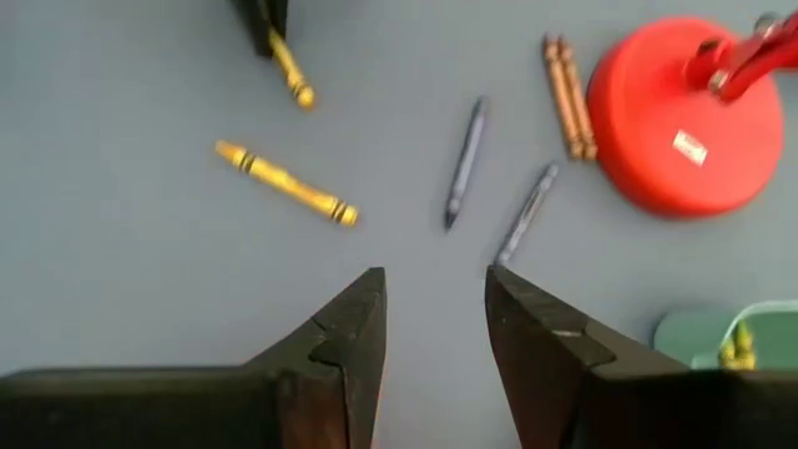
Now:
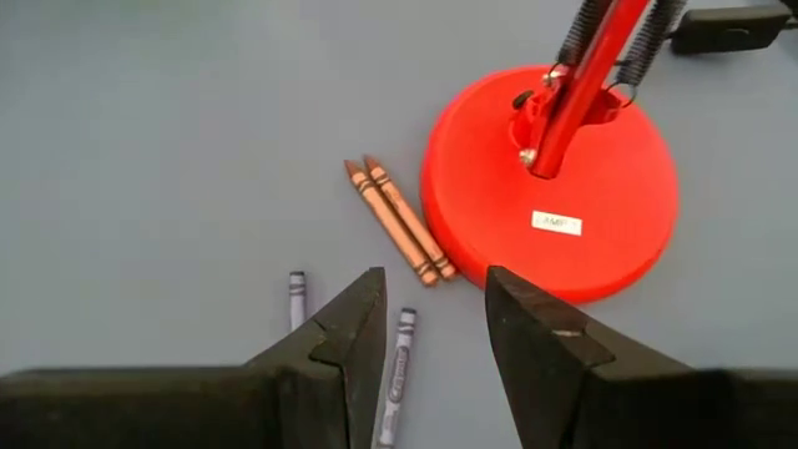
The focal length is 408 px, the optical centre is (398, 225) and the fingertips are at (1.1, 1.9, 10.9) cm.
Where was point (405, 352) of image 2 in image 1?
[542, 194]
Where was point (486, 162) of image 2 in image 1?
[656, 88]
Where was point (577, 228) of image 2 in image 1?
[702, 156]
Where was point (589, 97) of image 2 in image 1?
out of view
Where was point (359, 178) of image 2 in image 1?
[551, 51]
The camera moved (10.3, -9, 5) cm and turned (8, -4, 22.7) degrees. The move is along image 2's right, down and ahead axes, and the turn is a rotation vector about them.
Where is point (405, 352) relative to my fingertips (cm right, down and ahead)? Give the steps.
Same point in image 1: (542, 194)
Lens distortion: small
With the camera's turn undone = (542, 194) rotated by (-8, 4, -22.7) degrees = (560, 190)
Parallax in y = 190 - 352 = -162 px
Pixels from centre = 190 - 225 = -35 px
Depth = (focal length * move down - pixels from centre * move ahead) / parallax = (408 * (-9) - (-35) * 5) / (-162) = (-3672 - (-175)) / (-162) = -3497 / (-162) = 21.6 cm
Right of the camera = (x - centre x) * depth / focal length = (405 - 398) * 21.6 / 408 = 0.4 cm
Down from the camera = (y - centre y) * depth / focal length = (352 - 225) * 21.6 / 408 = 6.7 cm
Offset = (right, down, depth) - fingertips = (0.4, 6.7, 21.6) - (1.1, 1.9, 10.9) = (-0.7, 4.8, 10.7) cm
Would the fingertips close on that exact spot? no
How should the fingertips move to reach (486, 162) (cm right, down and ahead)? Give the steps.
Same point in image 1: (656, 88)
Lens distortion: small
With the camera's turn undone = (656, 88) rotated by (-8, 4, -22.7) degrees = (619, 51)
Parallax in x = 619 - 486 = 133 px
Pixels from centre = 619 - 398 = 221 px
Depth = (focal length * move right - pixels from centre * move ahead) / parallax = (408 * 10.3 - 221 * 5) / 133 = (4202.4 - 1105) / 133 = 3097.4 / 133 = 23.3 cm
Right of the camera = (x - centre x) * depth / focal length = (486 - 398) * 23.3 / 408 = 5.0 cm
Down from the camera = (y - centre y) * depth / focal length = (162 - 225) * 23.3 / 408 = -3.6 cm
Offset = (right, down, depth) - fingertips = (5.0, -3.6, 23.3) - (1.1, 1.9, 10.9) = (3.9, -5.5, 12.4) cm
Would the fingertips close on that exact spot? no
